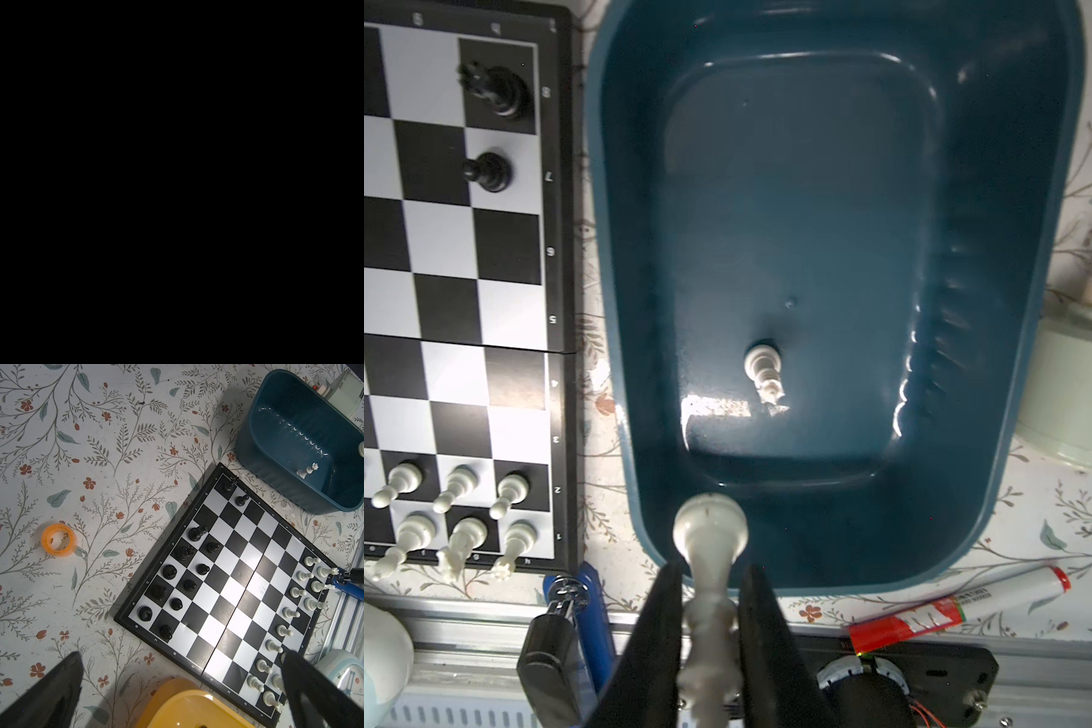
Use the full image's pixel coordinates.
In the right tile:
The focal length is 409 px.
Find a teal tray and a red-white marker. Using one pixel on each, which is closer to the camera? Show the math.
Teal tray: at (814, 189), depth ≈ 20.0 cm
Red-white marker: at (960, 614), depth ≈ 27.0 cm
Comparison: 20.0 < 27.0
Answer: teal tray
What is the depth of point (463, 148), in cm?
18.3
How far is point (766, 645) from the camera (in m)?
0.068
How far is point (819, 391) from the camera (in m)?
0.234
